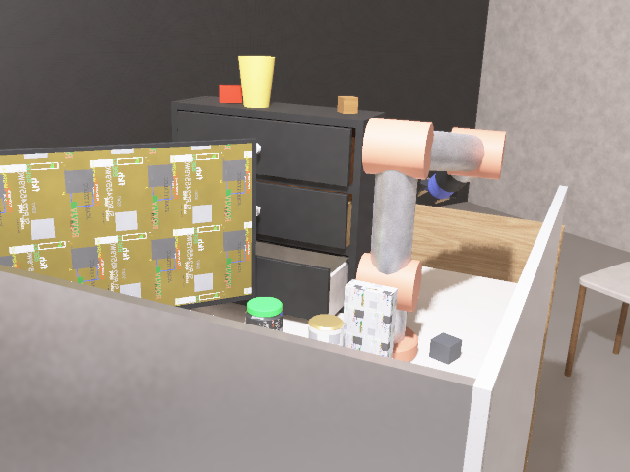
What is the distance between the camera and the spot at <89, 417>? Measure in m. 1.02 metres
Please report the distance between the lens and the cup near <256, 80>. Measure in m. 1.51 metres
Which sits closer to the camera, the spot at <264, 233> or the block near <445, 348>, in this frame? the block near <445, 348>
Camera-to-box near <369, 318> range? Measure in m. 1.23 metres
From the camera, how far is the monitor near <136, 217>? Measure in m. 1.27 metres
Can you tell how far the spot at <2, 444> is from the camera? Measure in m. 1.13 metres
